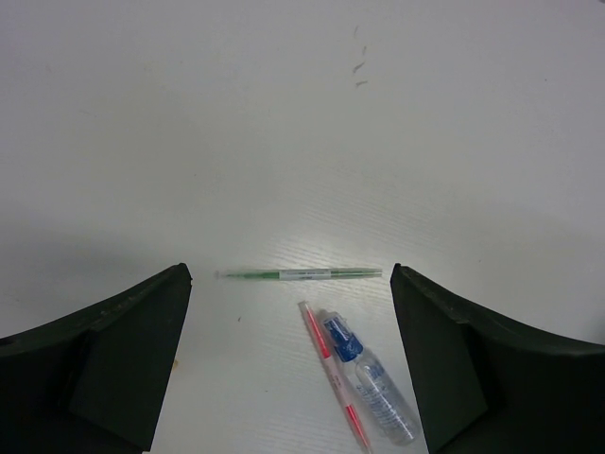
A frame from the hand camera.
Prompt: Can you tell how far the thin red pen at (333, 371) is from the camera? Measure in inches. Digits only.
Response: 13.2

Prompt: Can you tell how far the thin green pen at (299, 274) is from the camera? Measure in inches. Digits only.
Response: 13.4

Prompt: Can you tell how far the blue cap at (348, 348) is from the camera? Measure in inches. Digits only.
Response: 12.7

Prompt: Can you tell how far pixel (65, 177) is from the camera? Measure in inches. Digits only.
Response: 11.9

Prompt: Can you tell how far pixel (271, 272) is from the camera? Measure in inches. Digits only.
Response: 13.2

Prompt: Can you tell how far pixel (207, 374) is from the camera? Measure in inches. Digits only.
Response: 12.3

